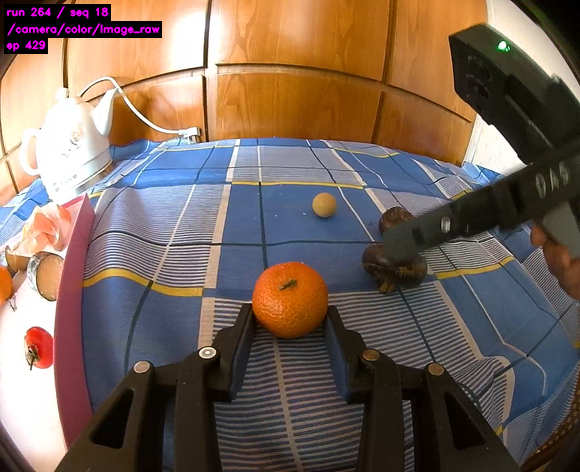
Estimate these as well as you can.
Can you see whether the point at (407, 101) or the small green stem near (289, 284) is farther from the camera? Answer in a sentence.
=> The point at (407, 101) is the farther one.
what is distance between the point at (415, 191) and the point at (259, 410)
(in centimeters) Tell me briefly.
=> 33.6 centimetres
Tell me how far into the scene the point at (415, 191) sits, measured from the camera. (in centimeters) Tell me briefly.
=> Approximately 29.0 centimetres.
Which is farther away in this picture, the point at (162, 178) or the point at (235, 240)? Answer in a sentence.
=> The point at (162, 178) is farther.
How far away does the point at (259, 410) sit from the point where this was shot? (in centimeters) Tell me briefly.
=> Around 8.2 centimetres.
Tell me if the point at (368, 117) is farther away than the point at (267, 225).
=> yep
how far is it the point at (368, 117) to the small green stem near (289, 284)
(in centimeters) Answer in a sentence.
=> I get 50.4 centimetres.
